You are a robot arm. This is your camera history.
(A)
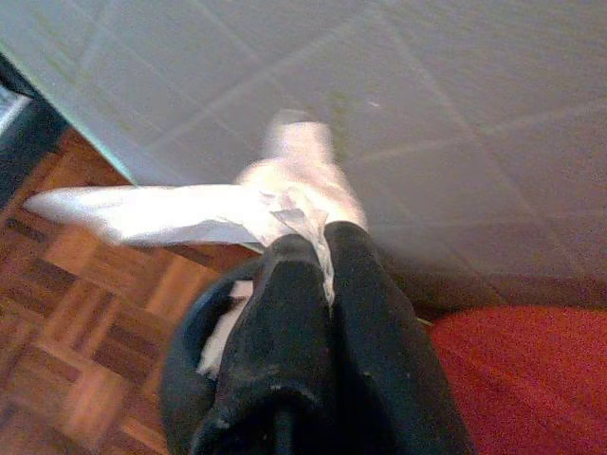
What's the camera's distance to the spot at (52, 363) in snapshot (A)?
~776 mm

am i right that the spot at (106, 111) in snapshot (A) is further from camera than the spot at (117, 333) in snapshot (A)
nope

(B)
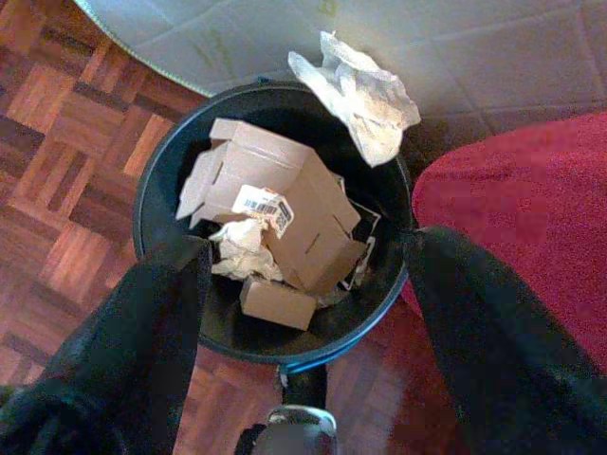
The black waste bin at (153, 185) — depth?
~420 mm

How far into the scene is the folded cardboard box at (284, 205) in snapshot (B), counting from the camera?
~546 mm

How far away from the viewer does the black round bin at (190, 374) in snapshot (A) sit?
~485 mm

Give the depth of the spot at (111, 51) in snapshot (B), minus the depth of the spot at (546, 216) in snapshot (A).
485 mm

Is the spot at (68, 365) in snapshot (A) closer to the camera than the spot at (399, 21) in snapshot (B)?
nope

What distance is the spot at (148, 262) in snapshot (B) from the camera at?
~76 mm

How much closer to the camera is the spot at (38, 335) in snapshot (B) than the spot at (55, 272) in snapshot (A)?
141 mm

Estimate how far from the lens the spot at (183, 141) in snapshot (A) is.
~451 mm

